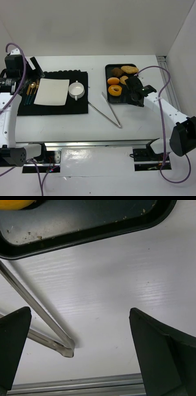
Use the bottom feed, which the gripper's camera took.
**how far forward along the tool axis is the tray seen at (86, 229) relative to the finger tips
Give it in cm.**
approximately 12.1 centimeters

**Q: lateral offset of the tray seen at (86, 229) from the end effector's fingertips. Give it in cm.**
0.6 centimeters to the right

